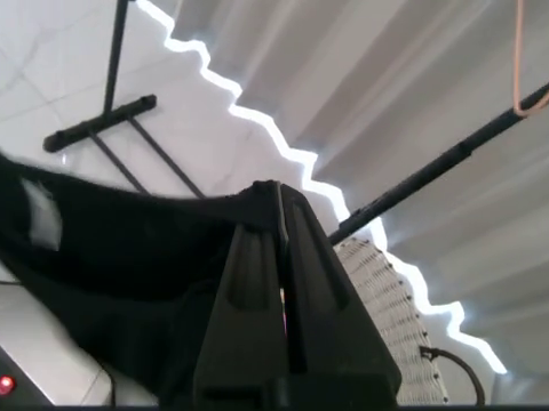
Prompt: Let me know the depth of point column 117, row 144.
A) 111.8 cm B) 190.5 cm C) 65.6 cm D) 38.5 cm
Response: A) 111.8 cm

Prompt: Tell me how far into the scene point column 440, row 204 sits, measured from the camera.
A) 124.7 cm B) 370.8 cm C) 72.3 cm D) 215.0 cm
Response: A) 124.7 cm

Prompt: Depth-wise, how much farther is point column 220, row 125 than point column 7, row 355?
A) 54.6 cm B) 158.0 cm C) 110.9 cm D) 77.8 cm
Response: D) 77.8 cm

Prompt: Let me know the depth of point column 138, row 182.
A) 174.5 cm B) 277.5 cm C) 441.4 cm D) 109.7 cm
Response: D) 109.7 cm

